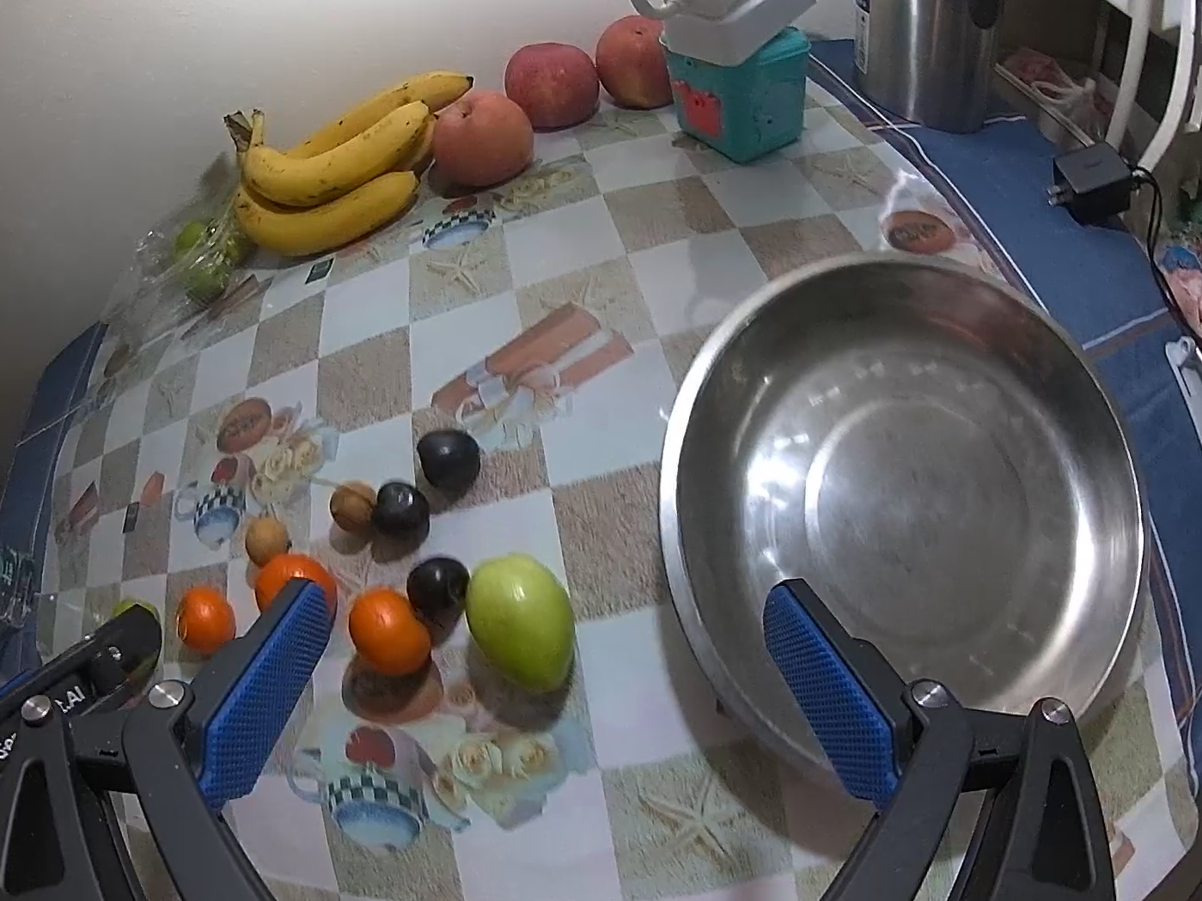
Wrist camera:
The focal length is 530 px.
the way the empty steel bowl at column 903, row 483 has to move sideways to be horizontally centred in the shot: left.
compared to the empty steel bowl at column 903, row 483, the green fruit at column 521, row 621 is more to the left in this shot.
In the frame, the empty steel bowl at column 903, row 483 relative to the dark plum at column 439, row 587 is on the right.
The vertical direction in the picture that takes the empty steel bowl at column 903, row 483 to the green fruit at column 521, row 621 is down.
